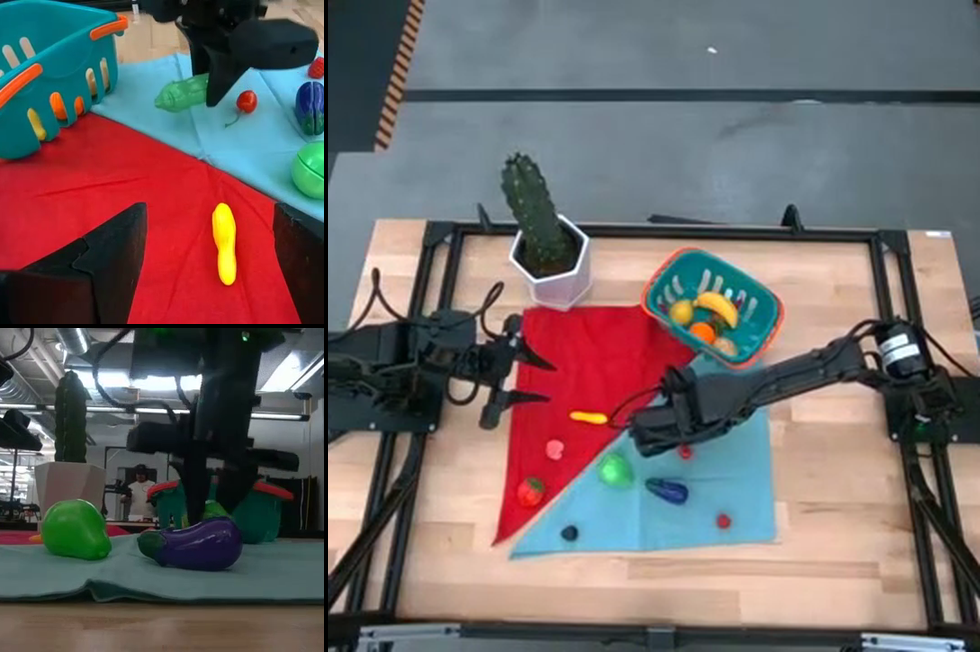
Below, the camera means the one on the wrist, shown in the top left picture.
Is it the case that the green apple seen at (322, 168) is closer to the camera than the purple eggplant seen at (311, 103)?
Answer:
yes
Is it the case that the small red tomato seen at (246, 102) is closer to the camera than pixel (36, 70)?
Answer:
no
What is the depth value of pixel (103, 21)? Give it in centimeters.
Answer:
31.8
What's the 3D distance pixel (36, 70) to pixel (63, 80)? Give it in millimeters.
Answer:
37
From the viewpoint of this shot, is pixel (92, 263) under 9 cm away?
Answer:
yes
